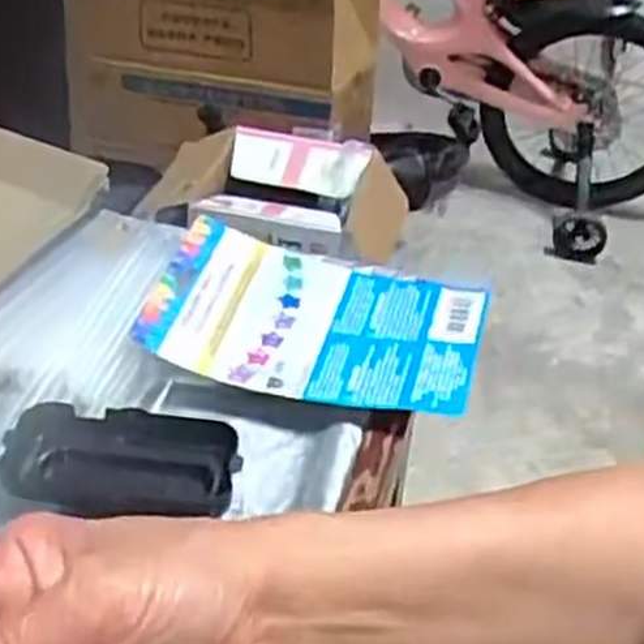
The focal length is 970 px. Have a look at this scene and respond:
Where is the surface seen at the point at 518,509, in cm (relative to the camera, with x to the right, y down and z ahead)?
(7.7, 7.3, 38.1)

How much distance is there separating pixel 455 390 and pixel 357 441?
57mm

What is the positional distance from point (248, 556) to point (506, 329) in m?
1.418

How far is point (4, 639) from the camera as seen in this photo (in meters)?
0.290

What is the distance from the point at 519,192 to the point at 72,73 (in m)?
0.922

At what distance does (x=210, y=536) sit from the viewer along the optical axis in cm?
33.8

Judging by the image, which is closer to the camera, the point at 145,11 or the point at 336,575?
the point at 336,575

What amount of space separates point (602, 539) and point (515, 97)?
173.0 cm

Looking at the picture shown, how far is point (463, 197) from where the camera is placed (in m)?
2.008

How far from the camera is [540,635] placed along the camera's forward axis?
1.210 ft

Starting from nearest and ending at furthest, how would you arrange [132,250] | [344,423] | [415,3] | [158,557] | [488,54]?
[158,557] < [344,423] < [132,250] < [488,54] < [415,3]

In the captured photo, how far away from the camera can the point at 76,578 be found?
0.306 meters

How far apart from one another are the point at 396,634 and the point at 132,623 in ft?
0.345

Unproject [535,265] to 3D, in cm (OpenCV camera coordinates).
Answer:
(40.5, -10.8, 185.1)

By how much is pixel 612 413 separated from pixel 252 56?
0.854 m

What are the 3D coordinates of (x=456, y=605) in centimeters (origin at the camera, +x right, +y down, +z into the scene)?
(5.0, 10.4, 35.9)

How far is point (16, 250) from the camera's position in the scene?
645mm

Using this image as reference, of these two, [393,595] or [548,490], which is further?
[548,490]

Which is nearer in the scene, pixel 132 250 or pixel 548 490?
pixel 548 490

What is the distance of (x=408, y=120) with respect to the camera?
208.6 cm

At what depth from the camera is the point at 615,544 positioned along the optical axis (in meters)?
0.378

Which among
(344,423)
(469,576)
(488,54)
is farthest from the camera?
(488,54)

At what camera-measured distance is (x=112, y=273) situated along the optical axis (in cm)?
58.0
